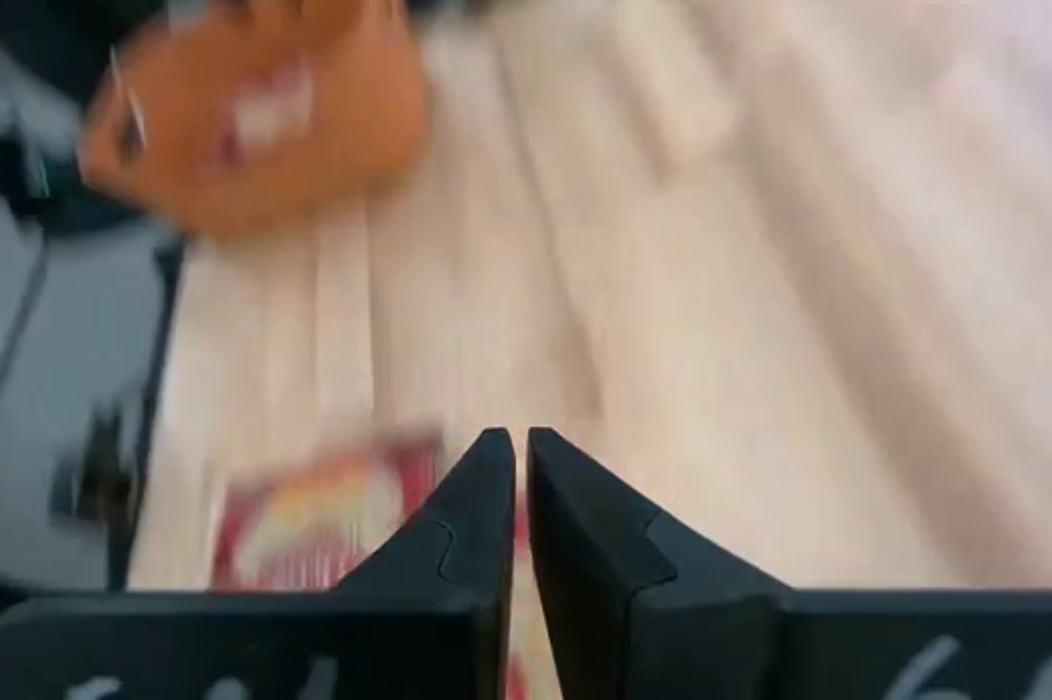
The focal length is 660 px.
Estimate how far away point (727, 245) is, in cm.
36.8
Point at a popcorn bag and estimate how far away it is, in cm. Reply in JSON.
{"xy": [257, 114], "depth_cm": 54.1}
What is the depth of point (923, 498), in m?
0.273
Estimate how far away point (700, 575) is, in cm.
6.0
